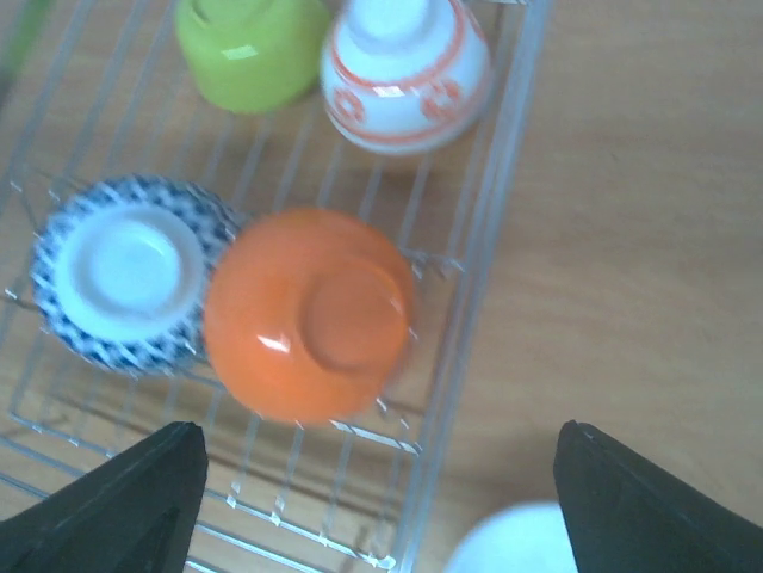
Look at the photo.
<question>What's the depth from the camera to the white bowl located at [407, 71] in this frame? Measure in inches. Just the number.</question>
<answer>10.6</answer>
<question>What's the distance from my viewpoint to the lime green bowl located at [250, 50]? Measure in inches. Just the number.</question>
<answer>12.0</answer>
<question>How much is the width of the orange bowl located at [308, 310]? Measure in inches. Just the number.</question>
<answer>3.8</answer>
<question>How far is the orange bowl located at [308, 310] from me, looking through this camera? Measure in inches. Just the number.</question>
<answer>8.0</answer>
